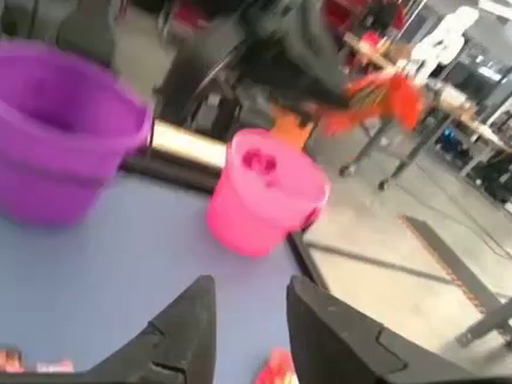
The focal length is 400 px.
Versus the purple basket at (62,120), is the pink basket at (274,200) further right or further left in the image?
right
The pink basket at (274,200) remains still. In the picture, must the purple basket at (62,120) travel down or up to get to it?
down
